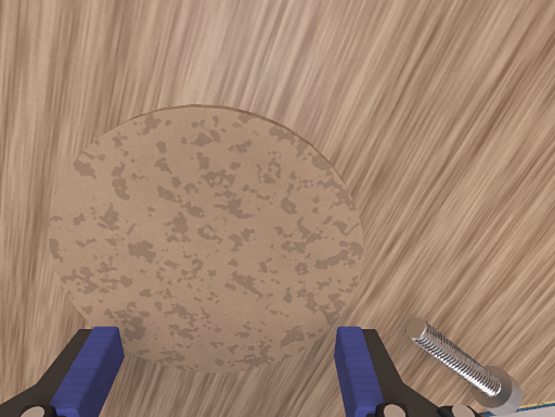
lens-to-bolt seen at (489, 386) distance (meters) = 0.132
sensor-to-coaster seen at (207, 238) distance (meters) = 0.110
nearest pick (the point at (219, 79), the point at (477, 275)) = point at (219, 79)
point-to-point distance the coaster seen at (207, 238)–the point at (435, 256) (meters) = 0.072
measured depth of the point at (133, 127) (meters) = 0.096
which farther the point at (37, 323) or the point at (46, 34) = point at (37, 323)
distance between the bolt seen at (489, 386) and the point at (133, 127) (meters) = 0.143
